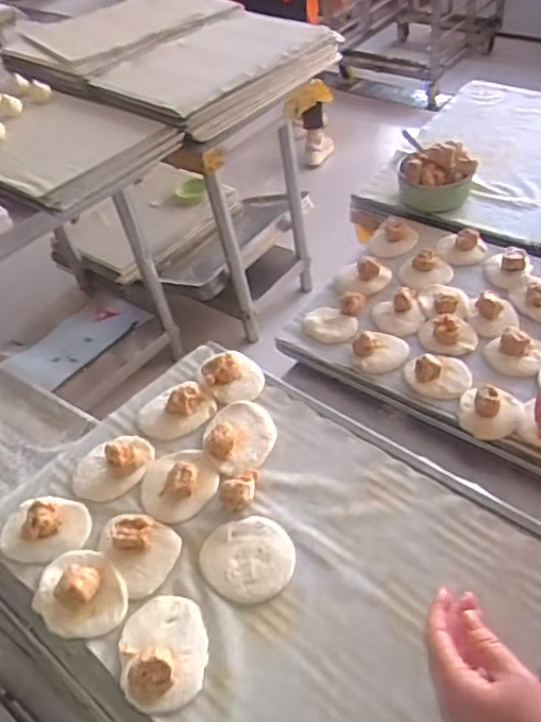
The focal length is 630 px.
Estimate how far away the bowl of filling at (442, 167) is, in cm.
120.1
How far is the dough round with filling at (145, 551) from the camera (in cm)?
68.2
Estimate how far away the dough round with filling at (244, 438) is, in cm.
77.4
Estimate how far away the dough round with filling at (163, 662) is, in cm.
60.0
